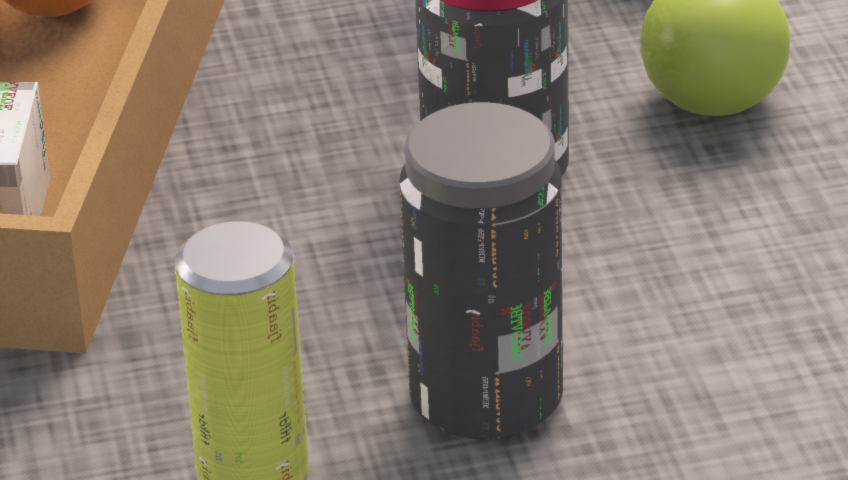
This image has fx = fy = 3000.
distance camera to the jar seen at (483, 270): 1.37 m
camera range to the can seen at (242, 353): 1.34 m
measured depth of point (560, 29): 1.55 m
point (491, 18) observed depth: 1.52 m
